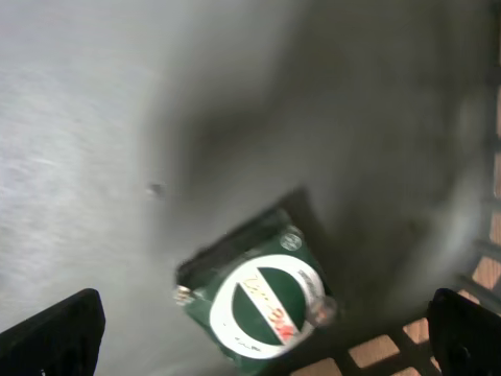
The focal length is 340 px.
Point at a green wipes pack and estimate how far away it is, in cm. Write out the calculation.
Location: (252, 288)
Edges: (220, 241), (294, 347)
Size in the image = sqrt((294 - 220)^2 + (347 - 241)^2) = 129 px
Actual size: about 6.5 cm
Depth = focal length * actual size / size in the image = 340 * 6.5 / 129 = 17.1 cm
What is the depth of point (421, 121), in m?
0.183
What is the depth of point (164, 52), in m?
0.139
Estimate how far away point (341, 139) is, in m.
0.173
